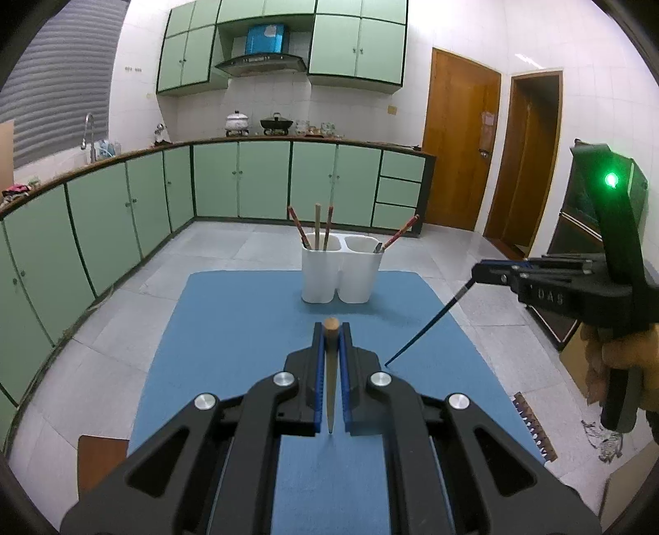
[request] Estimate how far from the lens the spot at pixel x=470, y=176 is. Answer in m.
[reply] 2.45 metres
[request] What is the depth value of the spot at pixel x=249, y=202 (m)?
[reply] 2.14 metres
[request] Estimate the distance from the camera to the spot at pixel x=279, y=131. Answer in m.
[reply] 2.06 metres
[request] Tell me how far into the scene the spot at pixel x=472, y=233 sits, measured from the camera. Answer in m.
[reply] 2.70 metres
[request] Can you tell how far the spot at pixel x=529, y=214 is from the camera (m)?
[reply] 2.42 metres
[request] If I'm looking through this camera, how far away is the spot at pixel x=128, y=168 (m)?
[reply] 1.11 metres
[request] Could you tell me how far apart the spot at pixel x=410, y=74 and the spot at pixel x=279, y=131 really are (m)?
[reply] 1.47 metres
